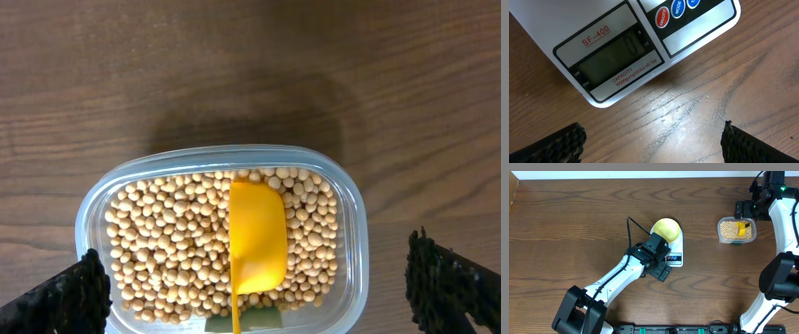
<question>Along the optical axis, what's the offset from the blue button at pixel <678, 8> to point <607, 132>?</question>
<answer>3.7 centimetres</answer>
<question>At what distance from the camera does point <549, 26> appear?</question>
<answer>10.5 centimetres</answer>
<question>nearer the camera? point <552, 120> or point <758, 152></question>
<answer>Point <758, 152></answer>
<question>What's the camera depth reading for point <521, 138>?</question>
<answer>14.3 centimetres</answer>
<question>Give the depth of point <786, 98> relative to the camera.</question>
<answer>16.4 centimetres</answer>
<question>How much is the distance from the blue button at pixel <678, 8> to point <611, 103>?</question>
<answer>9.7 centimetres</answer>
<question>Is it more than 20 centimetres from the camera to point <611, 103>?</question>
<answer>No</answer>
